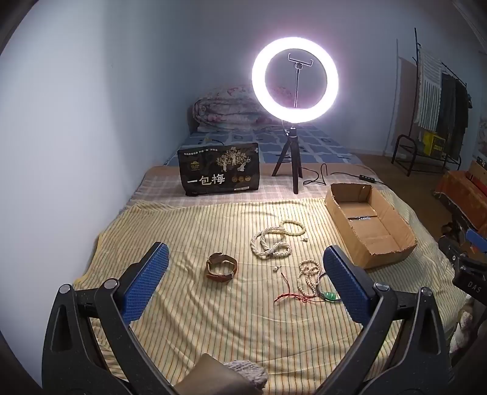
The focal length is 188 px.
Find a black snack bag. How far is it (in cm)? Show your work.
Pixel: (220, 168)
Endpoints: (179, 173), (259, 165)
Size in pixels = sqrt((259 - 179)**2 + (173 - 165)**2) = 80 px
Actual size ~ 23.8 cm
Depth = focal length * actual size / size in pixels = 188 * 23.8 / 80 = 55.9 cm
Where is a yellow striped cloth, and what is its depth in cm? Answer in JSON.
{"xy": [213, 328], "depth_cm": 24.2}
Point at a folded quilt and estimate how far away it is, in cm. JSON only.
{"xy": [225, 111], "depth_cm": 119.6}
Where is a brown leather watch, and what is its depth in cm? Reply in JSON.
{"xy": [220, 267], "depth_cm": 34.6}
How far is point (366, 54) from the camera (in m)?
1.249
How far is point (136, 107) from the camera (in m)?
0.548
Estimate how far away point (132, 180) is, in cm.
57.1
